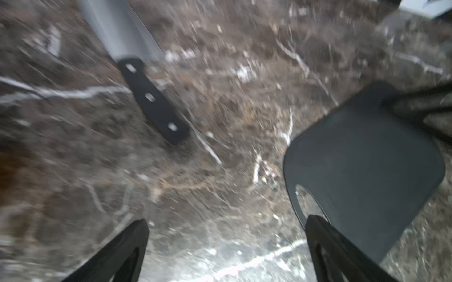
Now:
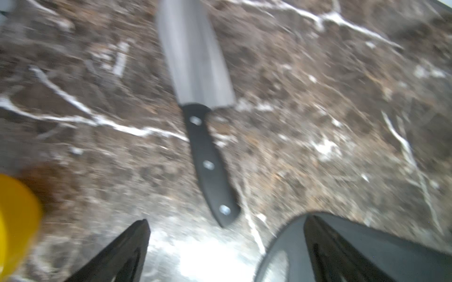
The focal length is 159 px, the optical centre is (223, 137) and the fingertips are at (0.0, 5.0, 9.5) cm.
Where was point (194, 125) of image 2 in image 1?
[131, 72]
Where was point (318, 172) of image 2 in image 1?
[244, 91]
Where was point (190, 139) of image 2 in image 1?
[132, 90]
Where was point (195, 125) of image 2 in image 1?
[132, 72]
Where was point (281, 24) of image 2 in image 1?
out of view
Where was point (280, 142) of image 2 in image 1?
[208, 76]
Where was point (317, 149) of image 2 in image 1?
[238, 74]
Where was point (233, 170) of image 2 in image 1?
[177, 105]
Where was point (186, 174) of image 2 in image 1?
[136, 117]
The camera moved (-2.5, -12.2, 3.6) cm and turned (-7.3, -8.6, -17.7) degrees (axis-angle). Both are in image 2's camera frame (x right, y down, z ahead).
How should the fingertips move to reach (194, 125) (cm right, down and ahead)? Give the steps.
Match in image 1: (131, 72)
Lens distortion: small
With the camera's turn undone = (131, 72) rotated by (7.3, 8.6, 17.7) degrees = (182, 30)
Parallax in y = 30 - 125 = -95 px
Pixels from centre = 30 - 137 = -107 px
Depth = (focal length * move down - pixels from centre * move ahead) / parallax = (159 * (-12.2) - (-107) * 3.6) / (-95) = (-1939.8 - (-385.2)) / (-95) = -1554.6 / (-95) = 16.4 cm
Right of the camera = (x - centre x) * depth / focal length = (194 - 223) * 16.4 / 159 = -3.0 cm
Down from the camera = (y - centre y) * depth / focal length = (125 - 137) * 16.4 / 159 = -1.2 cm
From the fingertips = (right, down, depth) - fingertips = (-3.0, -1.2, 16.4) - (0.0, 5.0, 9.5) = (-3.0, -6.2, 6.9) cm
Between the fingers? no
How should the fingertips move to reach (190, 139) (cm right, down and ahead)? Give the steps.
Match in image 1: (132, 90)
Lens distortion: small
With the camera's turn undone = (132, 90) rotated by (7.3, 8.6, 17.7) degrees = (178, 49)
Parallax in y = 49 - 139 = -90 px
Pixels from centre = 49 - 137 = -88 px
Depth = (focal length * move down - pixels from centre * move ahead) / parallax = (159 * (-12.2) - (-88) * 3.6) / (-90) = (-1939.8 - (-316.8)) / (-90) = -1623 / (-90) = 18.0 cm
Right of the camera = (x - centre x) * depth / focal length = (190 - 223) * 18.0 / 159 = -3.7 cm
Down from the camera = (y - centre y) * depth / focal length = (139 - 137) * 18.0 / 159 = 0.2 cm
From the fingertips = (right, down, depth) - fingertips = (-3.7, 0.2, 18.0) - (0.0, 5.0, 9.5) = (-3.7, -4.8, 8.5) cm
Between the fingers? no
